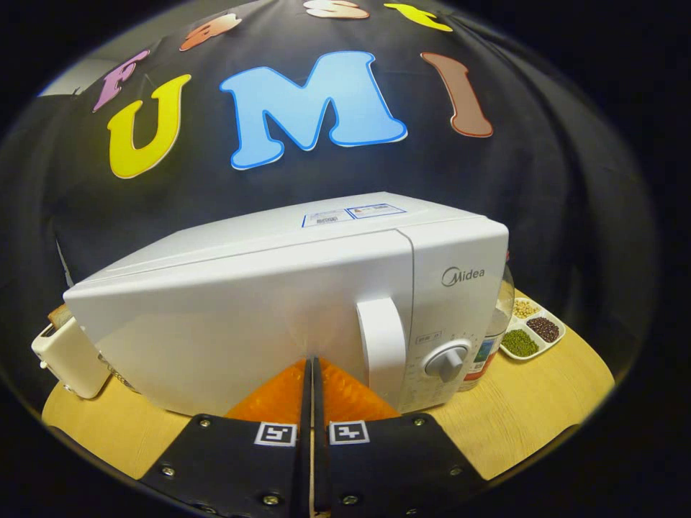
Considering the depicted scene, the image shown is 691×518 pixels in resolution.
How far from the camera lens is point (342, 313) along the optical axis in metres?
0.122

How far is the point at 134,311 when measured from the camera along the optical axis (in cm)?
10.6

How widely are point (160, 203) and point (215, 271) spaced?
490mm

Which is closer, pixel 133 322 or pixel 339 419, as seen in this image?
pixel 339 419

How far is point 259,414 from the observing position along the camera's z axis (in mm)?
72

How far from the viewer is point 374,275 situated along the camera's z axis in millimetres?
115

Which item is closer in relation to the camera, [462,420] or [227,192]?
[462,420]

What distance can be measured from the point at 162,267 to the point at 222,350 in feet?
0.244

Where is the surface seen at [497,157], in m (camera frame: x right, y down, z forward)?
(0.370, -0.274, 0.422)

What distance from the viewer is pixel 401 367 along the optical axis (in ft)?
0.357

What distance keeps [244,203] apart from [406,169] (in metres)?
0.337

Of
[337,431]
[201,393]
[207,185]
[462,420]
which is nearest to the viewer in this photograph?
[337,431]

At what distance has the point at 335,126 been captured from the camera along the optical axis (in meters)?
0.390

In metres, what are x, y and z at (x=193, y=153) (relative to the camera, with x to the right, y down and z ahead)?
(-0.316, -0.269, 0.382)

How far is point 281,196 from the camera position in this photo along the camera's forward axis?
44.0 cm

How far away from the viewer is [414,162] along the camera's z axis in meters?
0.427

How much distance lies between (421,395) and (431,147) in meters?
0.483

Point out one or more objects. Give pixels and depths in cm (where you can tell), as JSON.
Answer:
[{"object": "wooden table", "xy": [517, 424]}, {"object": "round dial", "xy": [446, 362], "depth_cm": 14.5}, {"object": "bottle", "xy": [491, 338], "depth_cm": 18.5}, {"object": "vertical handle", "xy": [384, 349], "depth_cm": 10.5}, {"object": "cream toaster", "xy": [67, 356]}]
